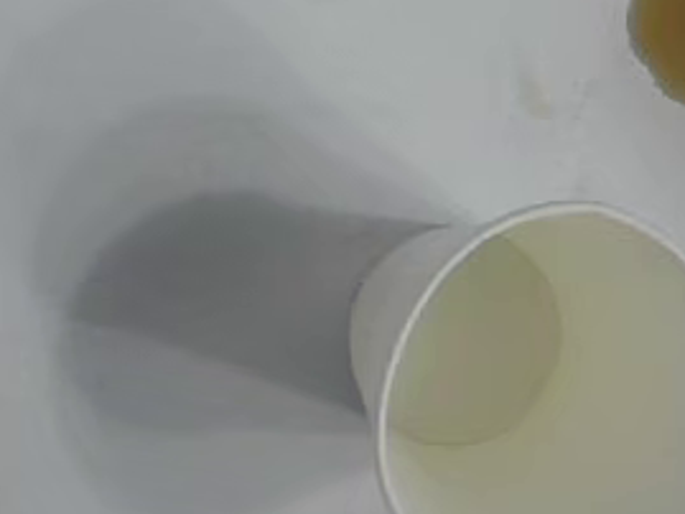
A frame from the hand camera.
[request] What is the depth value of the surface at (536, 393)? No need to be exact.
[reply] 31 cm
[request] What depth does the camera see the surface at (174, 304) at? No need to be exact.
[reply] 29 cm
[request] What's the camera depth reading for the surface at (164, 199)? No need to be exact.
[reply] 29 cm
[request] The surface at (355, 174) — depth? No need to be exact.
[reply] 30 cm
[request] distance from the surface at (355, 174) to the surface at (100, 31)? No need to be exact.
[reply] 6 cm
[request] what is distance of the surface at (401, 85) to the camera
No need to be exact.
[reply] 29 cm
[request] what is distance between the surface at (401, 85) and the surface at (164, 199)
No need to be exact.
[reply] 6 cm
